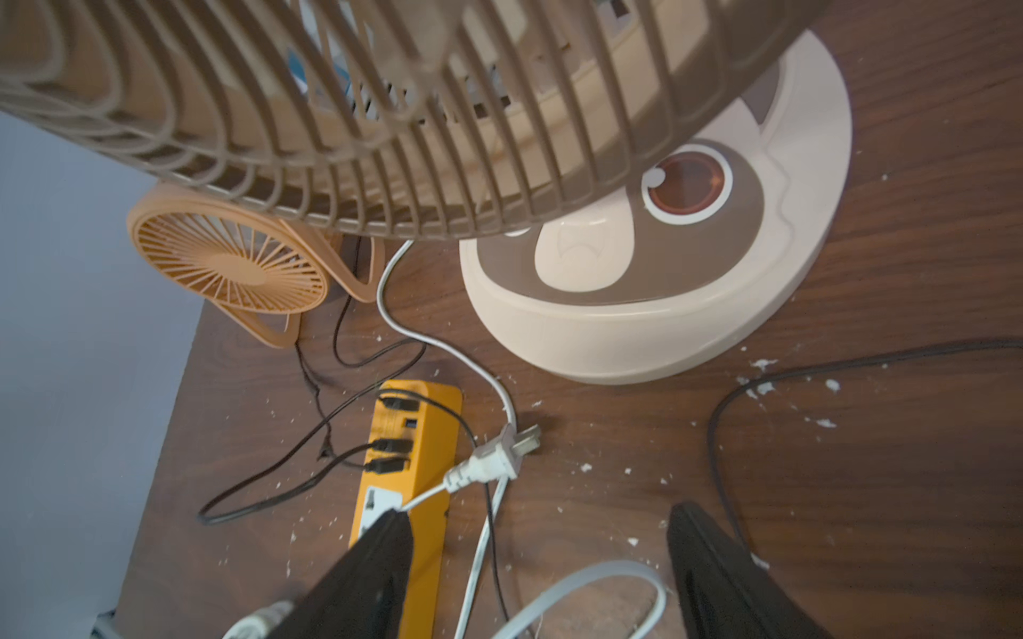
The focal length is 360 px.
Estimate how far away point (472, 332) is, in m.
0.249
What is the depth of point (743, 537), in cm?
14.5
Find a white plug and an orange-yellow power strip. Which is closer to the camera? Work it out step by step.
White plug: pixel (495, 460), depth ≈ 19.0 cm
Orange-yellow power strip: pixel (417, 422), depth ≈ 21.2 cm
Depths: 19.0 < 21.2
Answer: white plug
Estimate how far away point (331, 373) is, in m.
0.327
